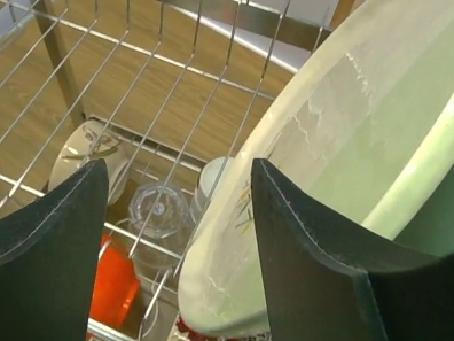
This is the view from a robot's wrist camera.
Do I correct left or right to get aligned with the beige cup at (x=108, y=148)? left
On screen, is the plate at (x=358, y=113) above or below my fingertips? above
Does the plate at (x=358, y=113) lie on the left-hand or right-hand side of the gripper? right
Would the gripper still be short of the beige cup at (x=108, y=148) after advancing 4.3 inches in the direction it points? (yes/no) yes
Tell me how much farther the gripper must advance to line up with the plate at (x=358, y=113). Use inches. 2.4 inches
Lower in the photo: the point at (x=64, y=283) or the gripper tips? the point at (x=64, y=283)
